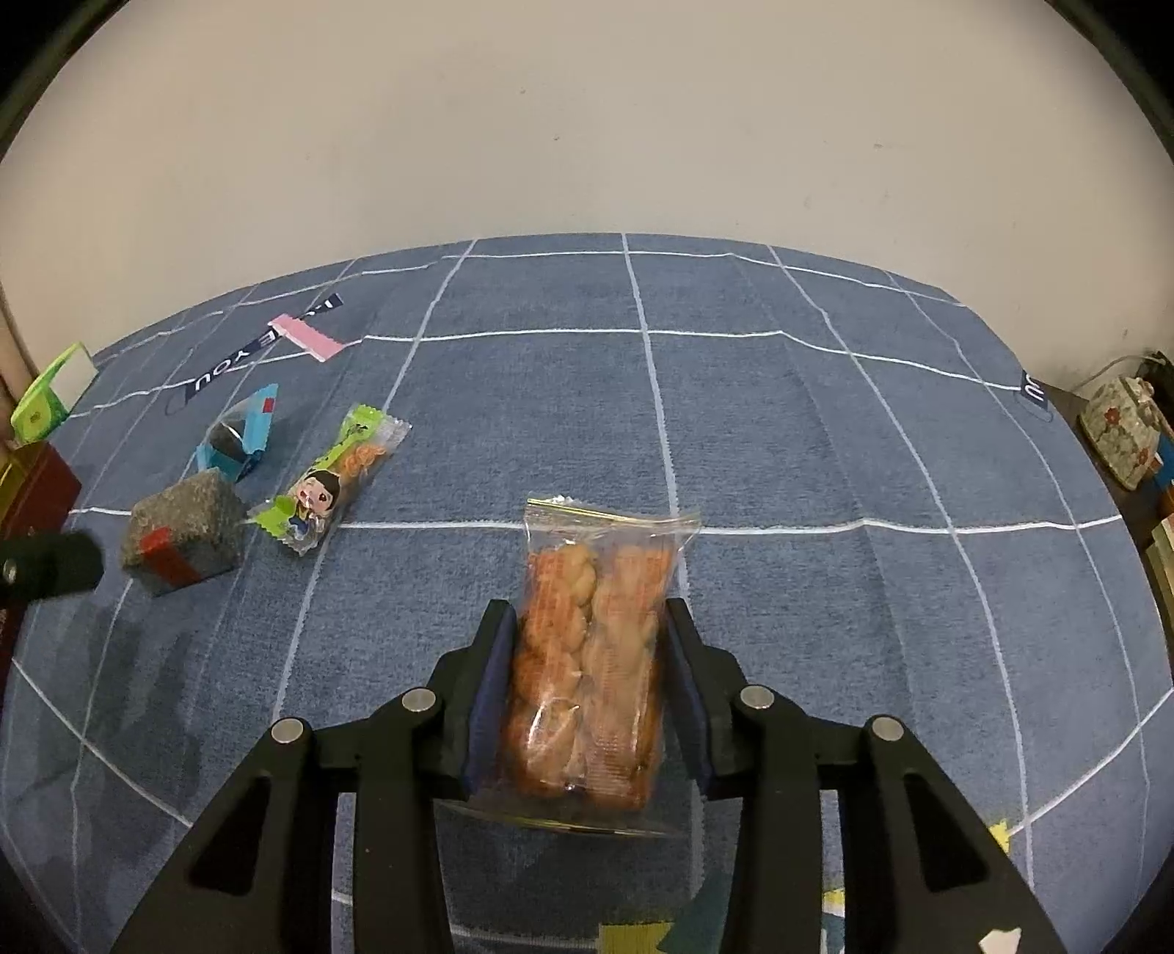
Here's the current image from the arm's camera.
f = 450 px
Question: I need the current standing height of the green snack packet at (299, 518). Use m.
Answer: 0.017 metres

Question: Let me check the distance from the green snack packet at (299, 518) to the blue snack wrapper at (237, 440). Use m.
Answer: 0.067 metres

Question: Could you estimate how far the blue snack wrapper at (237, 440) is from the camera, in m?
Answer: 0.157 metres

